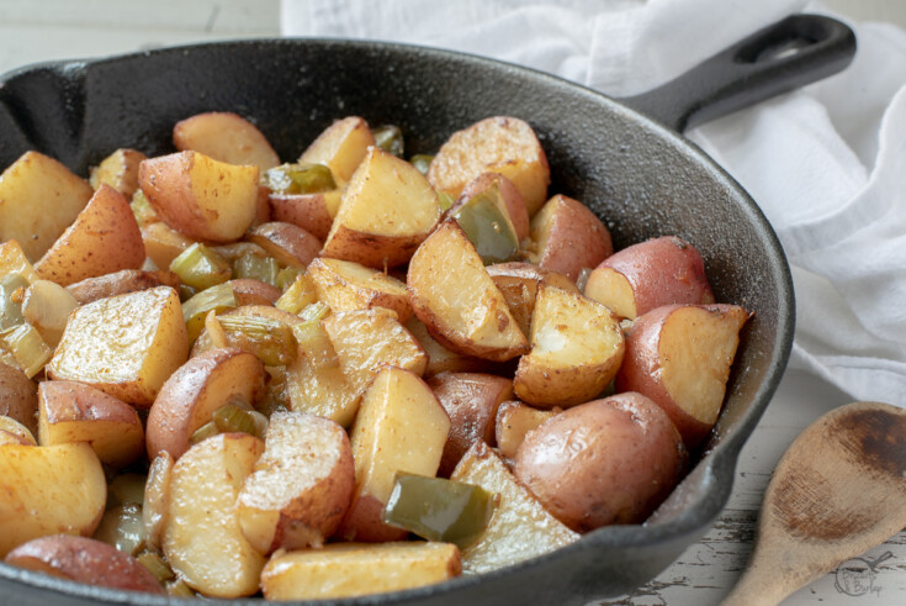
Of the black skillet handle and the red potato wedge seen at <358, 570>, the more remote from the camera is the black skillet handle.
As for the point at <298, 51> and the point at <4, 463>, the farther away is the point at <298, 51>.
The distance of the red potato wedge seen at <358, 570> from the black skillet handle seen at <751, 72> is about 11 inches.
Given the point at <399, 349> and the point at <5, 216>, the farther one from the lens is the point at <5, 216>.
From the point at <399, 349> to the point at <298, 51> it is 7 inches.
